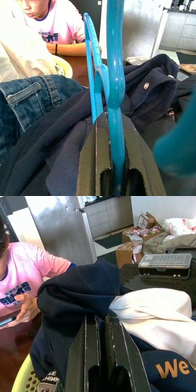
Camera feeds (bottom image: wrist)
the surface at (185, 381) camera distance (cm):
9.0
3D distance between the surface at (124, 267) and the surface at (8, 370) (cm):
52.2
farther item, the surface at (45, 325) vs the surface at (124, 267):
surface at (124, 267)
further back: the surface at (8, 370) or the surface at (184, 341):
surface at (8, 370)
